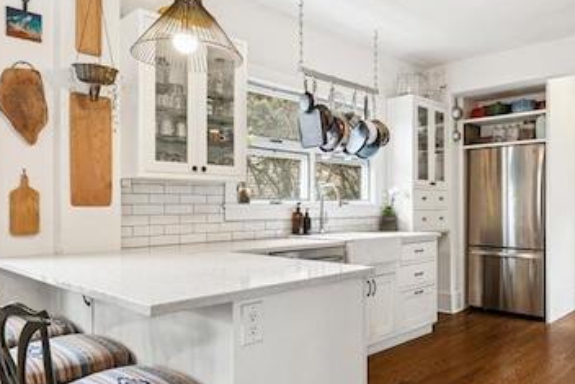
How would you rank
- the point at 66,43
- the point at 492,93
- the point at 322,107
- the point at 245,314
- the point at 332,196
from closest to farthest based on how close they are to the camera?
the point at 245,314, the point at 66,43, the point at 322,107, the point at 332,196, the point at 492,93

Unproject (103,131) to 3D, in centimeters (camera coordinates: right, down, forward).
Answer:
(-99, -33, 288)

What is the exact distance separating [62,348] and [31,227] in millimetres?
958

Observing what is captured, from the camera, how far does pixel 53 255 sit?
2.65 metres

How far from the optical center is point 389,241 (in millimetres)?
3778

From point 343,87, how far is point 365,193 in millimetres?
1032

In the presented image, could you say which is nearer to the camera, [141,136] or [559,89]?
[141,136]

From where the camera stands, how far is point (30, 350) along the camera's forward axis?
1.85m

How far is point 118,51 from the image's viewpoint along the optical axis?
2935 mm

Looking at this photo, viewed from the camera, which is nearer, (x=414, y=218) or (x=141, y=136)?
(x=141, y=136)

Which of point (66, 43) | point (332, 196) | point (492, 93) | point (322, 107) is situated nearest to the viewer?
point (66, 43)

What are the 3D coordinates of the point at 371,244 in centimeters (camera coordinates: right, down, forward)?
(63, 38, 359)

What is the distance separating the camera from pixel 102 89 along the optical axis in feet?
9.48

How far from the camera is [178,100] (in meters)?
3.00

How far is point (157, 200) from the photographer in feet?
10.6

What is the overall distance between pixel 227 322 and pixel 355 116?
2854 mm

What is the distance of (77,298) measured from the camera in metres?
2.45

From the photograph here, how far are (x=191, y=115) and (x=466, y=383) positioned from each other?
2.39 metres

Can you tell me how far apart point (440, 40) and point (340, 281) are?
329cm

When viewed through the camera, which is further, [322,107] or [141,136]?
[322,107]

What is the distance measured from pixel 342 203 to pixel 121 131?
209cm

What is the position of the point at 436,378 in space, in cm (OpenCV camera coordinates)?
(99, 123, 318)

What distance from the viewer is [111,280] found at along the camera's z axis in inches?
68.7
